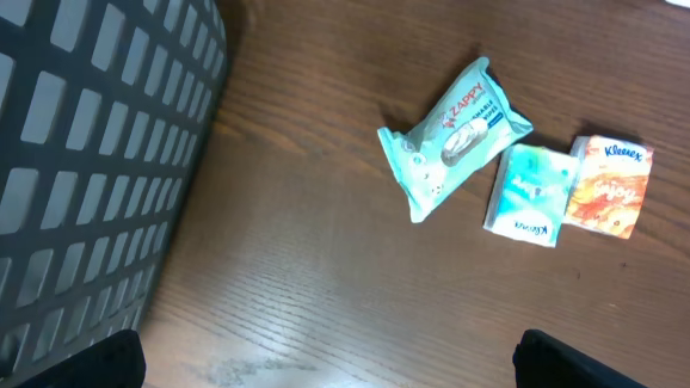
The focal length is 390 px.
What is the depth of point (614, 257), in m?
0.328
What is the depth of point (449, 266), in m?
0.338
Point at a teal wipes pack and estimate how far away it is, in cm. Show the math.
Location: (472, 125)
Edges: (396, 178), (507, 99)
Size in pixels = sqrt((507 - 396)^2 + (178 - 99)^2) = 136 px
True size: about 10.4 cm
Distance = focal length * true size / size in pixels = 390 * 10.4 / 136 = 29.8 cm
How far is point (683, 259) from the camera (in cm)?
32.3
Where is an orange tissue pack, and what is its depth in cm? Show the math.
Location: (613, 180)
Edges: (594, 229), (616, 140)
Size in pixels = sqrt((616 - 594)^2 + (229 - 140)^2) = 92 px
True size: about 7.1 cm
Distance = focal length * true size / size in pixels = 390 * 7.1 / 92 = 30.1 cm
